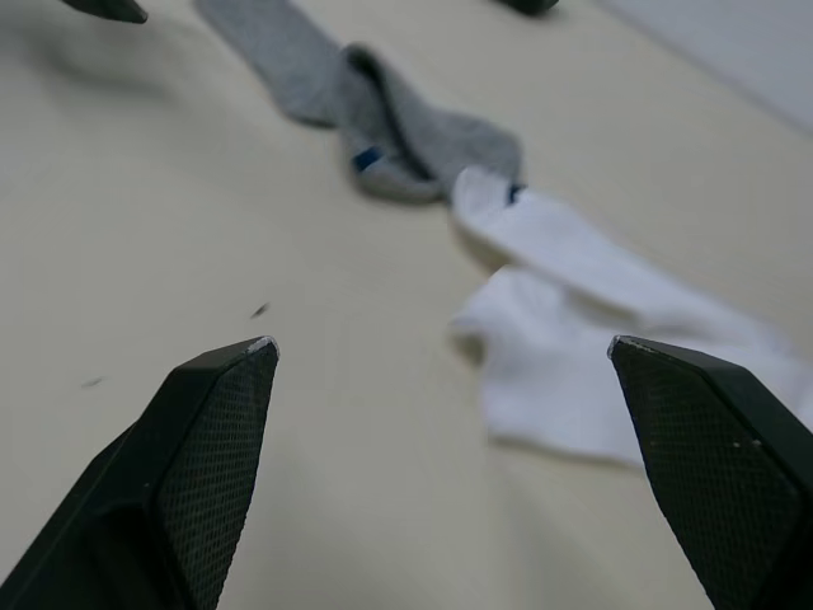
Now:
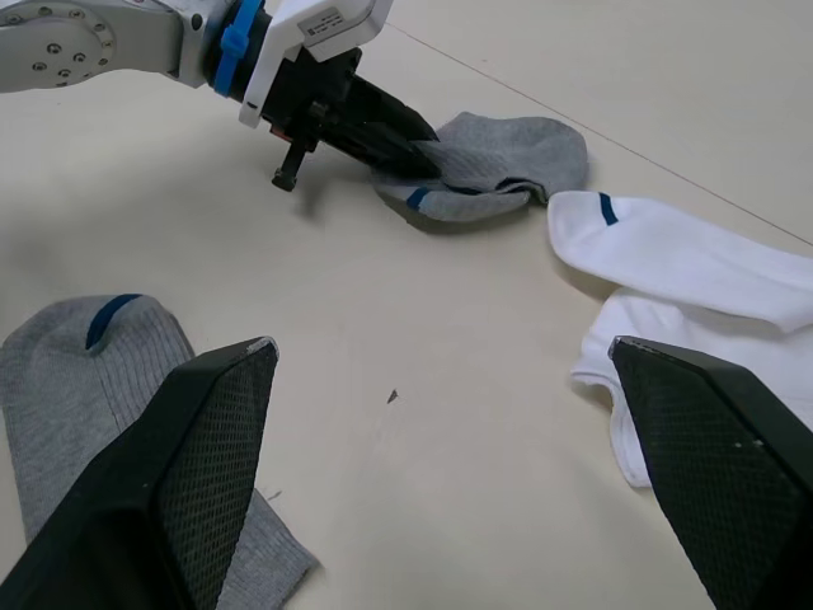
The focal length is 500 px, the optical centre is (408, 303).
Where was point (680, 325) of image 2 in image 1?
[557, 306]
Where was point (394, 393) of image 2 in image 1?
[262, 309]
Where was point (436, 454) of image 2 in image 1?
[294, 374]
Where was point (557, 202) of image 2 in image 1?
[469, 178]
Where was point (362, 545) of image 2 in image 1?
hidden
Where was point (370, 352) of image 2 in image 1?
[246, 265]
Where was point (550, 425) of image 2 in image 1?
[421, 369]
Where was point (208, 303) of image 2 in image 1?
[70, 178]
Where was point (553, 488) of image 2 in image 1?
[411, 427]
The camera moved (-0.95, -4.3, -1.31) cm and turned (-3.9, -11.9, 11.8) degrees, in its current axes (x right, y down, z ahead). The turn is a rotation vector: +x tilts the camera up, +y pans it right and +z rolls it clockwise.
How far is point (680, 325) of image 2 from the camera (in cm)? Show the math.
Same point in image 1: (557, 306)
Lens distortion: small
Corrected for the turn = (557, 306) rotated by (3.9, 11.9, -11.8) degrees = (673, 226)
Parallax in y = 226 - 325 = -99 px
Pixels from centre = 226 - 303 = -77 px
Depth = (focal length * move down - pixels from centre * move ahead) / parallax = (500 * (-4.3) - (-77) * (-1.31)) / (-99) = (-2150 - 100.87) / (-99) = -2250.87 / (-99) = 22.7 cm
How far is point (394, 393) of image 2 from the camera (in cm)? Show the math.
Same point in image 1: (262, 309)
Lens distortion: small
Corrected for the turn = (262, 309) rotated by (3.9, 11.9, -11.8) degrees = (370, 294)
Parallax in y = 294 - 393 = -99 px
Pixels from centre = 294 - 303 = -9 px
Depth = (focal length * move down - pixels from centre * move ahead) / parallax = (500 * (-4.3) - (-9) * (-1.31)) / (-99) = (-2150 - 11.79) / (-99) = -2161.79 / (-99) = 21.8 cm
